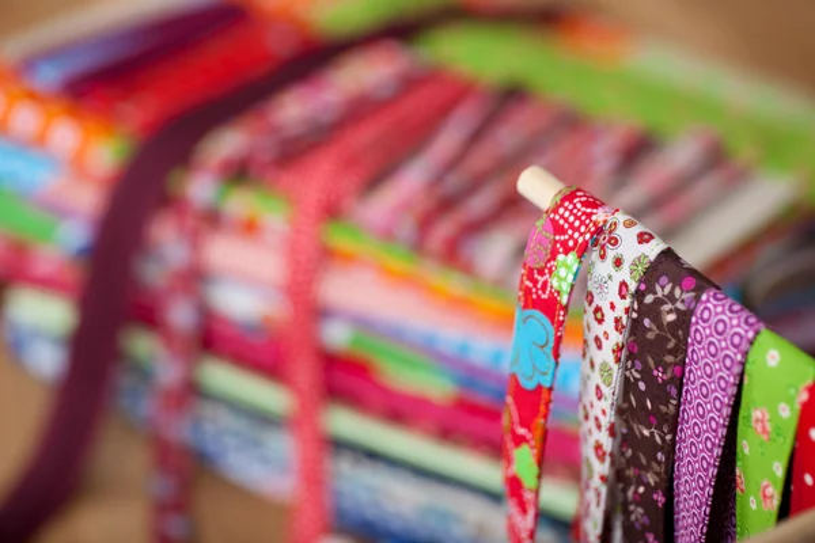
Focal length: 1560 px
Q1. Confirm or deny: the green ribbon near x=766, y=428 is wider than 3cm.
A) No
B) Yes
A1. A

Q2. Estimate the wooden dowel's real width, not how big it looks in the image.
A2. 1.1cm

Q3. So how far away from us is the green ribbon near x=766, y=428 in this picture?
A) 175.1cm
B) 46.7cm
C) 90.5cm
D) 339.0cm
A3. B

